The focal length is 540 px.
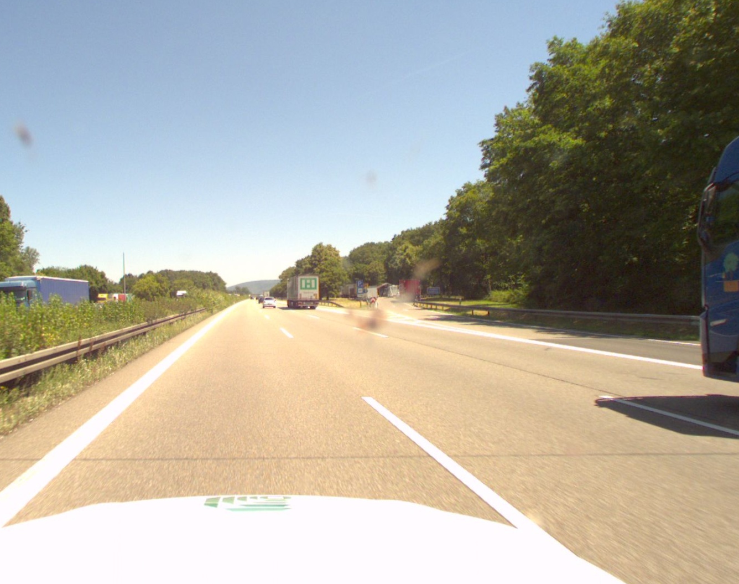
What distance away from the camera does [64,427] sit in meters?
5.61

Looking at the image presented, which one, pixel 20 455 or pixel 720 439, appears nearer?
pixel 20 455

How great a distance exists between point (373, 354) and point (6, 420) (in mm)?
9673

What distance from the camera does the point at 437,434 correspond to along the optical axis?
6153 millimetres

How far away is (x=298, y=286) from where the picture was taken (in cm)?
6043

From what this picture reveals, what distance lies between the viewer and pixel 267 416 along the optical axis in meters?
6.67

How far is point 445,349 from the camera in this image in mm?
15910

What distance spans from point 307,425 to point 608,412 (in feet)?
13.1

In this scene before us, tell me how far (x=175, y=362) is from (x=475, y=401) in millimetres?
6880

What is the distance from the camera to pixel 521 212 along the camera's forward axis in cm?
3478

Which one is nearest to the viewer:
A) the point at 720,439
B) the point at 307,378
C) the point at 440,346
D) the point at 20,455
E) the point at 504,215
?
the point at 20,455

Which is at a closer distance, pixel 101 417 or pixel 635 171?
pixel 101 417

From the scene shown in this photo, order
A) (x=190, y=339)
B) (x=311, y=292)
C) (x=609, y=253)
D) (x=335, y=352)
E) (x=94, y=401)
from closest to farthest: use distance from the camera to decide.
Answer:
(x=94, y=401)
(x=335, y=352)
(x=190, y=339)
(x=609, y=253)
(x=311, y=292)

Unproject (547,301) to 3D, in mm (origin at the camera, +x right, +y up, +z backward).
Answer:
(13408, -818, -48045)

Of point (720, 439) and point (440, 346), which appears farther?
point (440, 346)

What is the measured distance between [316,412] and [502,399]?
9.41 feet

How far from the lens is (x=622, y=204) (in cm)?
3249

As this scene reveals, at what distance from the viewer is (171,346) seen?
1560 centimetres

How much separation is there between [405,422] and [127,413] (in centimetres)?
351

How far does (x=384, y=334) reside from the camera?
69.9ft

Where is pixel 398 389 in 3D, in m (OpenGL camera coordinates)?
(0.36, -1.56, -9.10)

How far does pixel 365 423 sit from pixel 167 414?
251 cm

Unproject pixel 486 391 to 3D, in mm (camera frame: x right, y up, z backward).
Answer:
(1679, -1541, -9080)
